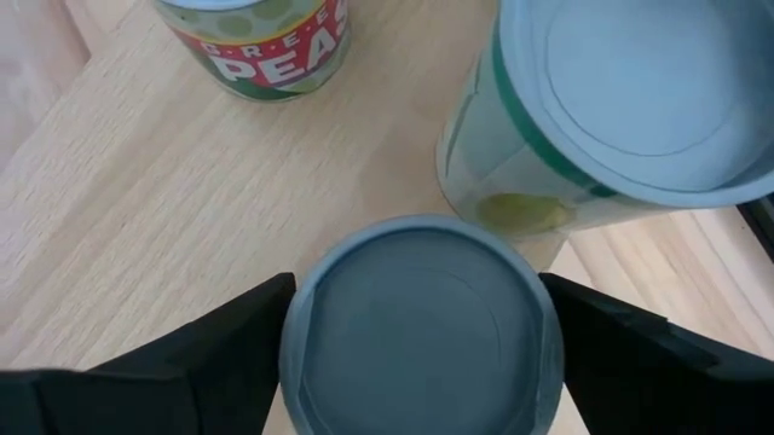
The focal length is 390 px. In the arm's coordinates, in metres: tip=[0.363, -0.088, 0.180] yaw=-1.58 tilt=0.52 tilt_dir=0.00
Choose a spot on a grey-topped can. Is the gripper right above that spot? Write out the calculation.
Grey-topped can: pixel (417, 325)
Spot straight below the gripper: (421, 286)
Gap right in the picture ≈ -0.002 m
Gap up in the picture ≈ -0.009 m
Picture right, in the arm's axes = (cos(yaw), sin(yaw)) = (cos(-1.58), sin(-1.58)) = (-0.009, -1.000)
Picture up, in the arm's axes = (-sin(yaw), cos(yaw)) = (1.000, -0.009)
Move = gap right * picture right + gap up * picture up = -0.002 * (-0.009, -1.000) + (-0.009) * (1.000, -0.009) = (-0.009, 0.002) m
Goal = tip + move = (0.363, -0.088) + (-0.009, 0.002) = (0.354, -0.086) m
Distance to move = sqrt((-0.009)^2 + 0.002^2) = 0.009 m
Lined up (within 0.02 m)? 0.009 < 0.02, so yes
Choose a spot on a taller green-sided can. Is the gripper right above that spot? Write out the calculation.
Taller green-sided can: pixel (605, 115)
Spot straight below the gripper: (421, 286)
Gap right in the picture ≈ 0.032 m
Gap up in the picture ≈ 0.032 m
Picture right, in the arm's axes = (cos(yaw), sin(yaw)) = (cos(-1.58), sin(-1.58)) = (-0.009, -1.000)
Picture up, in the arm's axes = (-sin(yaw), cos(yaw)) = (1.000, -0.009)
Move = gap right * picture right + gap up * picture up = 0.032 * (-0.009, -1.000) + 0.032 * (1.000, -0.009) = (0.032, -0.032) m
Goal = tip + move = (0.363, -0.088) + (0.032, -0.032) = (0.395, -0.120) m
Distance to move = sqrt(0.032^2 + (-0.032)^2) = 0.045 m
Lined up (within 0.02 m)? 0.045 >= 0.02, so no
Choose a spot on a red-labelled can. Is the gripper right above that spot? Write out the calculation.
Red-labelled can: pixel (260, 42)
Spot straight below the gripper: (421, 286)
Gap right in the picture ≈ -0.047 m
Gap up in the picture ≈ 0.072 m
Picture right, in the arm's axes = (cos(yaw), sin(yaw)) = (cos(-1.58), sin(-1.58)) = (-0.009, -1.000)
Picture up, in the arm's axes = (-sin(yaw), cos(yaw)) = (1.000, -0.009)
Move = gap right * picture right + gap up * picture up = -0.047 * (-0.009, -1.000) + 0.072 * (1.000, -0.009) = (0.072, 0.046) m
Goal = tip + move = (0.363, -0.088) + (0.072, 0.046) = (0.435, -0.042) m
Distance to move = sqrt(0.072^2 + 0.046^2) = 0.085 m
Lined up (within 0.02 m)? 0.085 >= 0.02, so no
